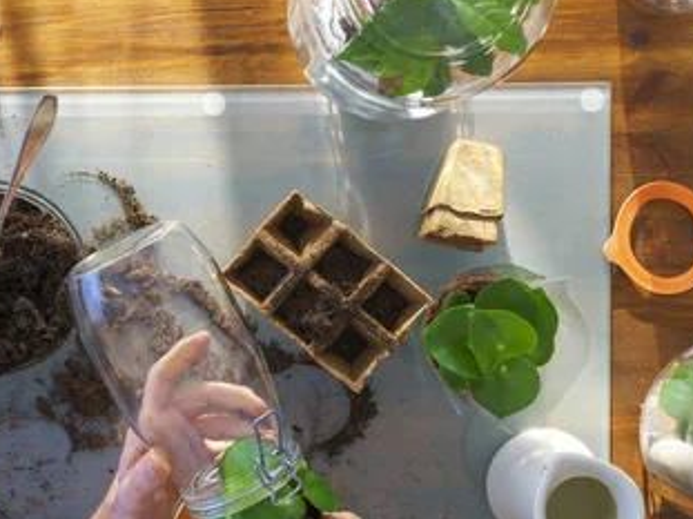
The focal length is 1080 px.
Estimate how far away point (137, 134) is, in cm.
89.4
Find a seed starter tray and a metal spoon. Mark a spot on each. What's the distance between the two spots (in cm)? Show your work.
Seed starter tray: pixel (328, 281), depth: about 82.4 cm
Metal spoon: pixel (12, 188), depth: about 82.0 cm
Offset in the image plane: about 25.0 cm
Depth offset = 82.4 - 82.0 = 0.4 cm
Distance = sqrt(offset in the image plane^2 + depth offset^2) = sqrt(25.0^2 + 0.4^2) = 25.0 cm
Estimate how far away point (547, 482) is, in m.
0.784
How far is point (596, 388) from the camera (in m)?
0.891
